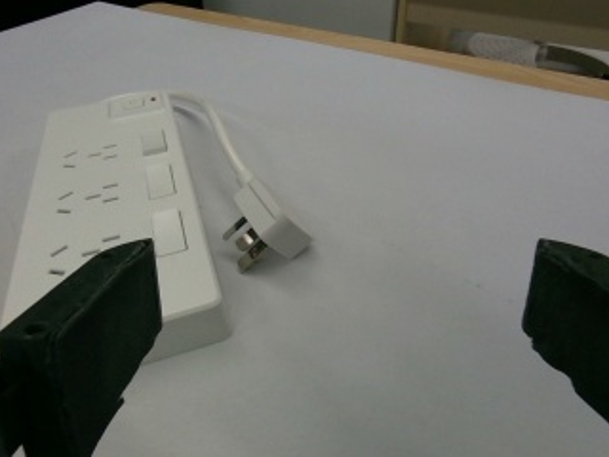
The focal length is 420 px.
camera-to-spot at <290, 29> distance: 54 centimeters.
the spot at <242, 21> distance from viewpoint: 57 centimeters.
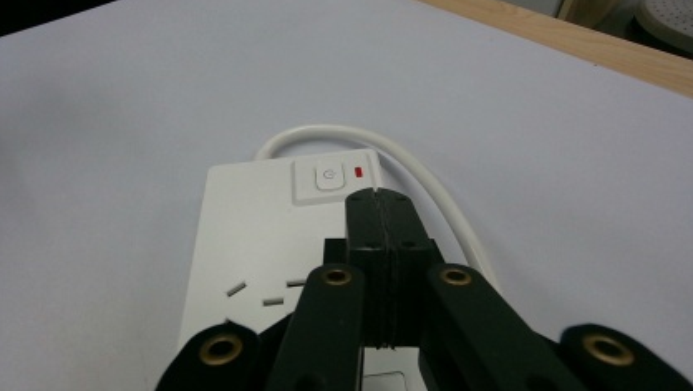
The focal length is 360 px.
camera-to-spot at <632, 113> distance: 23 centimeters.
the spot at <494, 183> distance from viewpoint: 20 centimeters.
